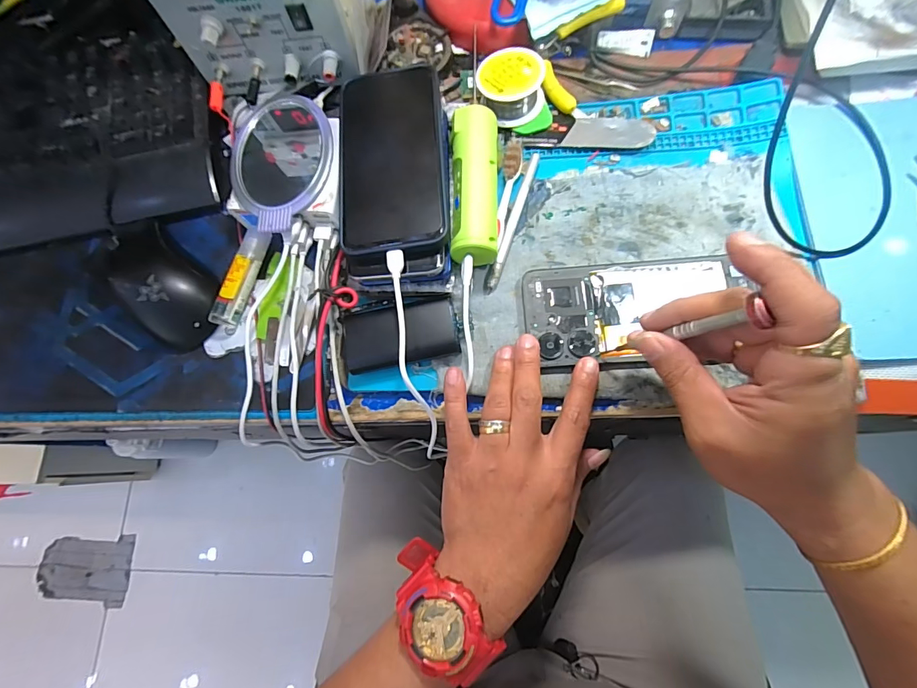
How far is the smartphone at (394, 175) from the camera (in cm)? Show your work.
Opposite edges: (404, 69), (408, 257)
Physical size parallel to the image plane ≈ 14.4 cm
Size in pixels = sqrt((408 - 404)^2 + (257 - 69)^2) = 188 px
Focal length ≈ 420 px
Depth = focal length * physical size / size in pixels = 420 * 14.4 / 188 = 32.2 cm
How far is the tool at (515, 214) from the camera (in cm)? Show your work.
Opposite edges: (536, 153), (488, 293)
Physical size parallel to the image plane ≈ 11.8 cm
Size in pixels = sqrt((536 - 488)^2 + (293 - 153)^2) = 148 px
Depth = focal length * physical size / size in pixels = 420 * 11.8 / 148 = 33.5 cm
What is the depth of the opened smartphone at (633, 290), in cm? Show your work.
Opposite edges: (522, 306), (742, 283)
Physical size parallel to the image plane ≈ 16.3 cm
Size in pixels = sqrt((742 - 522)^2 + (306 - 283)^2) = 221 px
Depth = focal length * physical size / size in pixels = 420 * 16.3 / 221 = 31.0 cm
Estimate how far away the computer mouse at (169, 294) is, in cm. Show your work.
Opposite edges: (115, 236), (214, 330)
Physical size parallel to the image plane ≈ 11.0 cm
Size in pixels = sqrt((214 - 115)^2 + (330 - 236)^2) = 137 px
Depth = focal length * physical size / size in pixels = 420 * 11.0 / 137 = 33.7 cm
